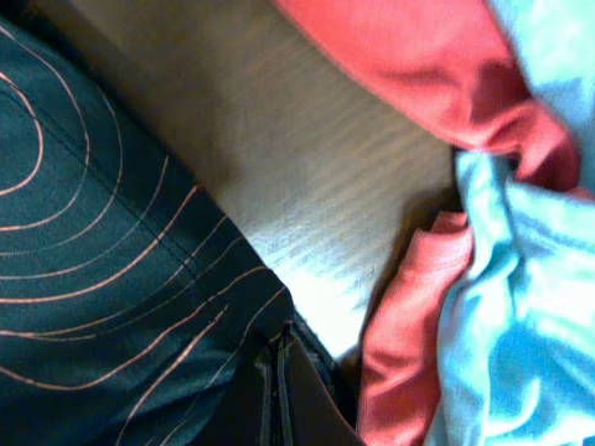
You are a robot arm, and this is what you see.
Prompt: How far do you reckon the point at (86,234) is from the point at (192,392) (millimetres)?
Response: around 76 millimetres

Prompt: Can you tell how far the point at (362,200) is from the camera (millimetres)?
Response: around 150 millimetres

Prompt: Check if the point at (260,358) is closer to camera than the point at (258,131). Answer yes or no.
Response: yes

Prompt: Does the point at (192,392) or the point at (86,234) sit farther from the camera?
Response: the point at (192,392)

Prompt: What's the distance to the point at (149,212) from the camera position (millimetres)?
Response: around 135 millimetres

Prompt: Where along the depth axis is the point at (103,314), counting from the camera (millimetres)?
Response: around 147 millimetres

